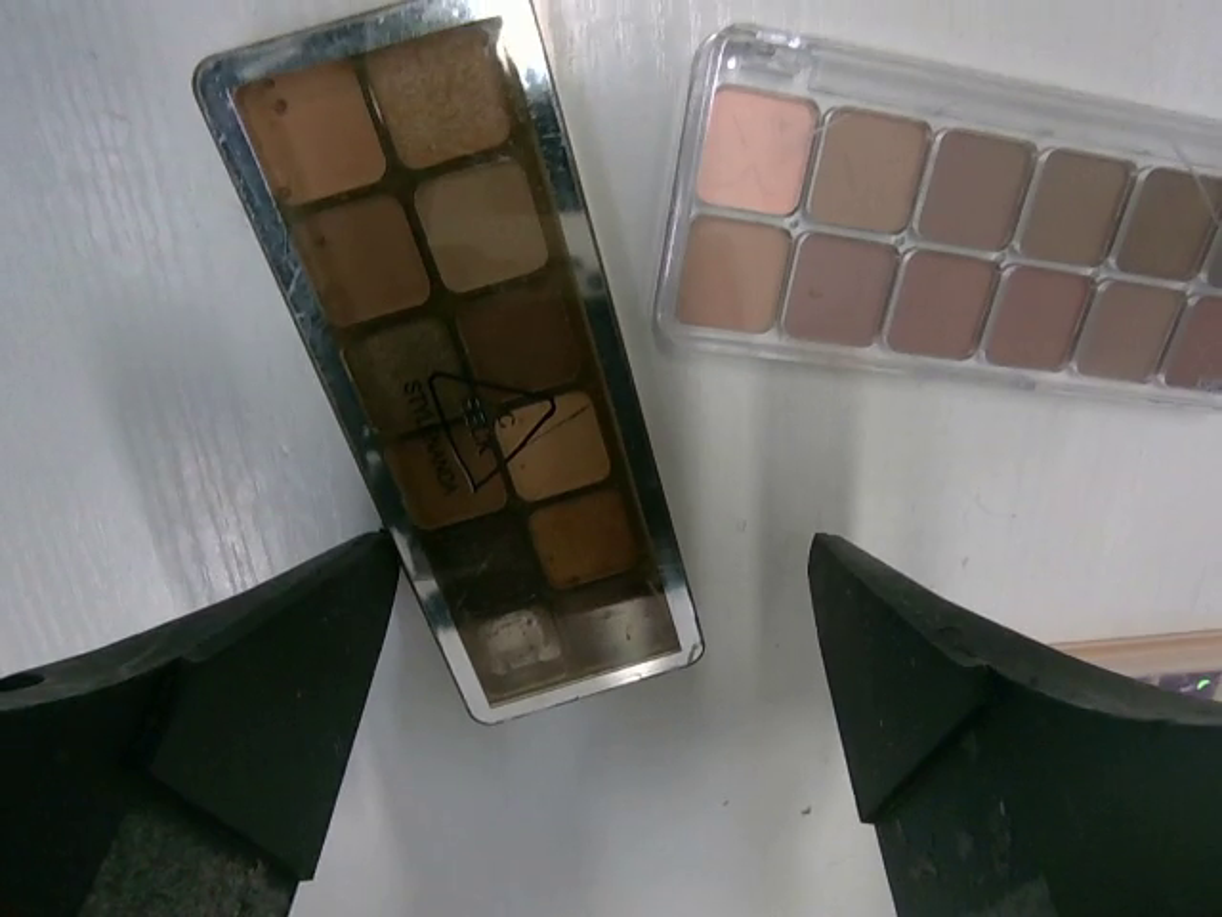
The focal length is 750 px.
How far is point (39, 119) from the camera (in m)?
0.114
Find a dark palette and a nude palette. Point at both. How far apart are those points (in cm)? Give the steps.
Dark palette: pixel (459, 365), depth ~ 13.3 cm
Nude palette: pixel (934, 220), depth ~ 13.6 cm
Difference across the image ~ 9.0 cm
Depth difference = 13.6 - 13.3 = 0.3 cm
Total distance = sqrt(difference across the image**2 + depth difference**2) = sqrt(9.0**2 + 0.3**2) = 9.0 cm
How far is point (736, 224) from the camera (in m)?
0.132
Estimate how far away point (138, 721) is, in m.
0.072
